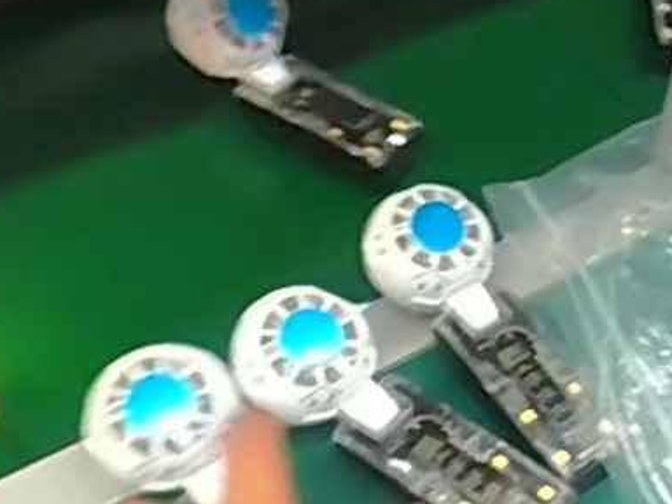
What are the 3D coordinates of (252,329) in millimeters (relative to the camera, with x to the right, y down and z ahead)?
(-36, 35, 464)

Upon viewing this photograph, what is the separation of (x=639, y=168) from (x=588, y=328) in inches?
4.55

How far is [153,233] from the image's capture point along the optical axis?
2.054 feet

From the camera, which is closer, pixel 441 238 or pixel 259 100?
pixel 441 238

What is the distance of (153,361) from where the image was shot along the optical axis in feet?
1.482

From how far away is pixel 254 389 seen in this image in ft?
1.510

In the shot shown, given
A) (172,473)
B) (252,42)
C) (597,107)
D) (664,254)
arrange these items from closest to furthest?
(172,473), (664,254), (252,42), (597,107)

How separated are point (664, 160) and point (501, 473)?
0.189 meters

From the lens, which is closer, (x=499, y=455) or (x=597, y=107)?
(x=499, y=455)

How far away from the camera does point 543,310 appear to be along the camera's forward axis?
46.5 cm

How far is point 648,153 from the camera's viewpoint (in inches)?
20.49

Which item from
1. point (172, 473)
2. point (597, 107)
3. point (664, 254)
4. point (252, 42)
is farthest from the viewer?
point (597, 107)

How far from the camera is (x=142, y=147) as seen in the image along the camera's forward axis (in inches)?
24.40

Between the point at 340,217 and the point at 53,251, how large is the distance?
0.547 feet

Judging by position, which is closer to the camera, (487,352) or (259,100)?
(487,352)

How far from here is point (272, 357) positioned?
0.458m

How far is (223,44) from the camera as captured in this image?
0.597 m

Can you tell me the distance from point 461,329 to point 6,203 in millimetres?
285

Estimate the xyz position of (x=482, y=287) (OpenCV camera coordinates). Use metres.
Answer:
(0.073, 0.018, 0.501)

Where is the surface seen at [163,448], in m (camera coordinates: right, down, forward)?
(-0.072, 0.084, 0.440)

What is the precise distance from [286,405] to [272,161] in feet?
0.680

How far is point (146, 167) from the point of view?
620 millimetres

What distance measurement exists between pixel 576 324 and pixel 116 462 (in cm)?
21.0
